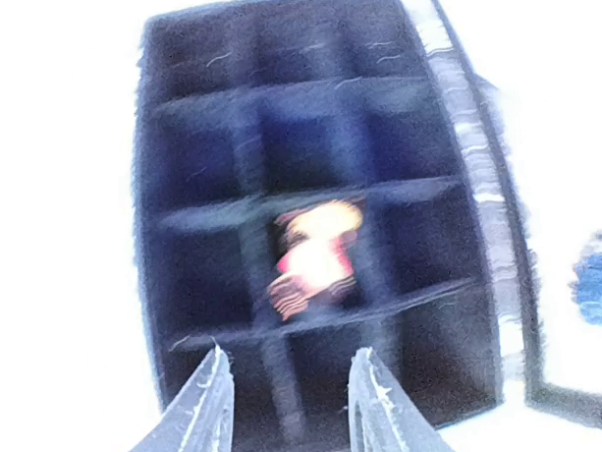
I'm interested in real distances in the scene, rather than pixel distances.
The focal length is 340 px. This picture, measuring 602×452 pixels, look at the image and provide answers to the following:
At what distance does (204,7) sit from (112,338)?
296mm

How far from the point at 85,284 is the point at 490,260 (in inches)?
12.93

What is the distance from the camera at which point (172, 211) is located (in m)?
0.232

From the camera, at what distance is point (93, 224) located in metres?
0.267

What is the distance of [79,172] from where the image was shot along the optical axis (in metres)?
0.275

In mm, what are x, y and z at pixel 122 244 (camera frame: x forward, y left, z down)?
(266, 156, 16)

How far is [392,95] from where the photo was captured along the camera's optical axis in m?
0.258

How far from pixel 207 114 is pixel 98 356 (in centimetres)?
22.9

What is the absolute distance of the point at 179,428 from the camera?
0.060 metres

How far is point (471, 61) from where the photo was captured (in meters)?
0.233

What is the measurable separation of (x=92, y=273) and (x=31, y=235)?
0.288ft

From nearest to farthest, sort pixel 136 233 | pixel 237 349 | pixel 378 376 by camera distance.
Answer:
pixel 378 376 < pixel 136 233 < pixel 237 349

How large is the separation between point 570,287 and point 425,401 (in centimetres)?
22.1

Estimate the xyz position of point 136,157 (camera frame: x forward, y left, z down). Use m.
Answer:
(0.209, 0.113, -0.047)

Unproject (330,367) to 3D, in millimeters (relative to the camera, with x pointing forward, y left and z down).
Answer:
(229, -22, 103)

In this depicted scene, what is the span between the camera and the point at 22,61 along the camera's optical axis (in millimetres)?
296

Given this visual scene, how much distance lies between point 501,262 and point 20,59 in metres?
0.573

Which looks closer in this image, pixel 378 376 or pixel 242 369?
pixel 378 376

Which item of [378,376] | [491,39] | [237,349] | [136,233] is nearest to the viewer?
[378,376]

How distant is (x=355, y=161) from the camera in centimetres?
25.4

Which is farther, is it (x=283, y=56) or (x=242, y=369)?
(x=283, y=56)

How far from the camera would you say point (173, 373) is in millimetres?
196

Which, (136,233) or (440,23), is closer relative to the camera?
(136,233)
